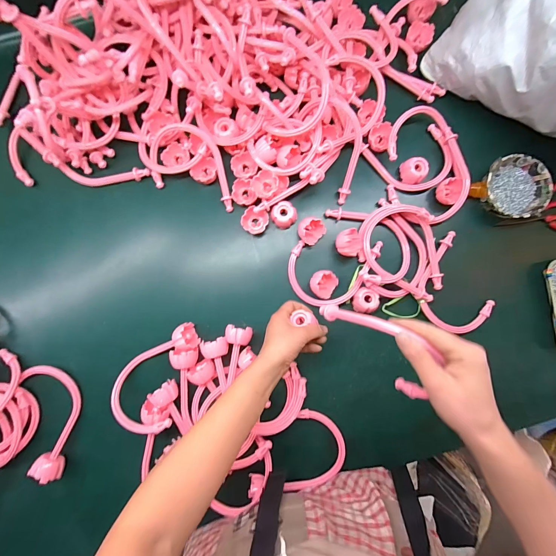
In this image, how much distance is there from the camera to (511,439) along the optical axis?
27.7cm

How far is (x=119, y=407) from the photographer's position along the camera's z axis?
1.749 ft

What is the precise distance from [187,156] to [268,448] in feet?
1.831

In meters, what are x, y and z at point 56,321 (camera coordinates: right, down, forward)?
(-0.428, 0.084, 0.577)

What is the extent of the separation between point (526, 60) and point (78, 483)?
1.142 m

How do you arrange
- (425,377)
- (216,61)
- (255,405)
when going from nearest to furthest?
(425,377) < (255,405) < (216,61)

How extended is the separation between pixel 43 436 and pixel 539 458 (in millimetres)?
1268

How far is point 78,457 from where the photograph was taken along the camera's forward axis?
2.032 feet

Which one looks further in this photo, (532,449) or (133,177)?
(532,449)

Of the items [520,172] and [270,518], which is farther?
[520,172]

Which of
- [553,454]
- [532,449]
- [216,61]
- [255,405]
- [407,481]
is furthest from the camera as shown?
[553,454]

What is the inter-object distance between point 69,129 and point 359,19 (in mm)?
601

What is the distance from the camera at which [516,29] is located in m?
0.474

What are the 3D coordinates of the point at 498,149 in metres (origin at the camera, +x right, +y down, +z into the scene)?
(0.475, -0.277, 0.643)

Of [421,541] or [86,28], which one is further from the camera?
[86,28]

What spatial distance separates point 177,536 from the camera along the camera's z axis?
29.5 centimetres

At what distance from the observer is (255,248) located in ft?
1.914

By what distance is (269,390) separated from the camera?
0.409 meters

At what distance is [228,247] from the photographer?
0.591 meters

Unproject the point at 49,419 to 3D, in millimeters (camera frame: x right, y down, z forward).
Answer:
(-455, 282, 595)

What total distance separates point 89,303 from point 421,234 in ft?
2.148

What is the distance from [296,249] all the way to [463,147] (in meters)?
0.454

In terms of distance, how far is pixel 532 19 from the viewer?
18.10 inches
